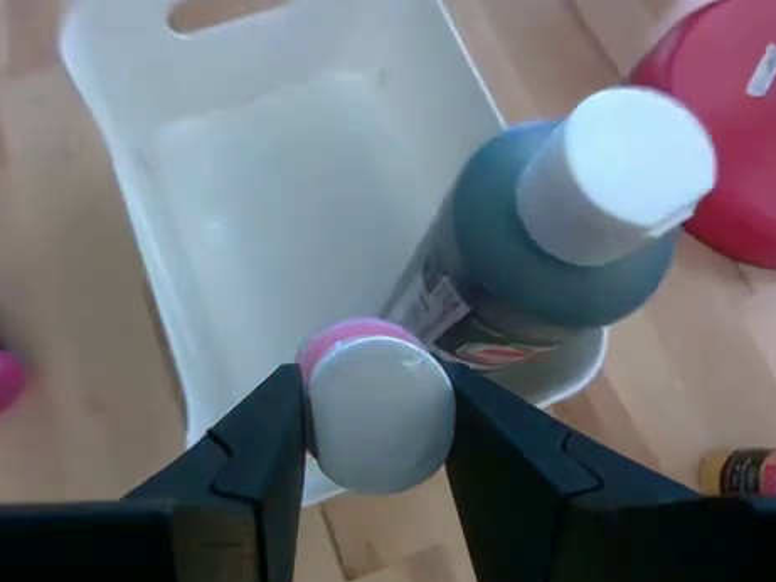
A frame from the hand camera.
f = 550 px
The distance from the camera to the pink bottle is 93 millimeters.
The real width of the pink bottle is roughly 25 millimeters.
